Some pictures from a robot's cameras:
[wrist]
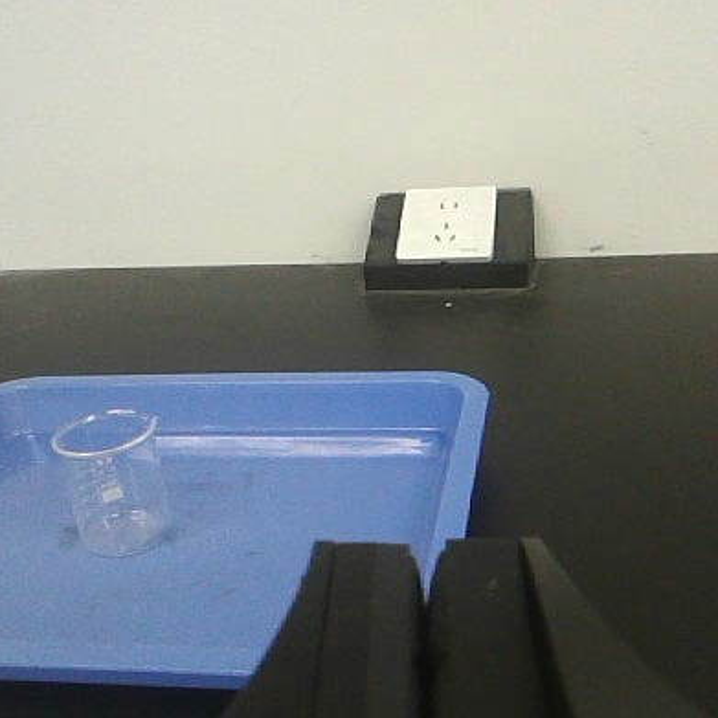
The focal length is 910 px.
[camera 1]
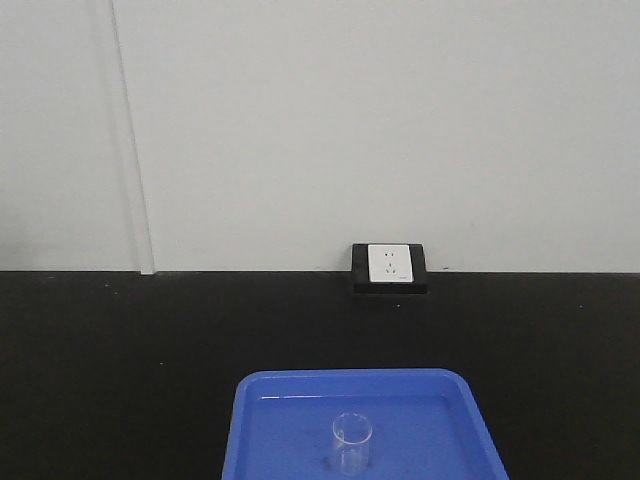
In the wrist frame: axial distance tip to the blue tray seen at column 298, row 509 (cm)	31
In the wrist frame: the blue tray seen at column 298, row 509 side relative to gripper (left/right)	left
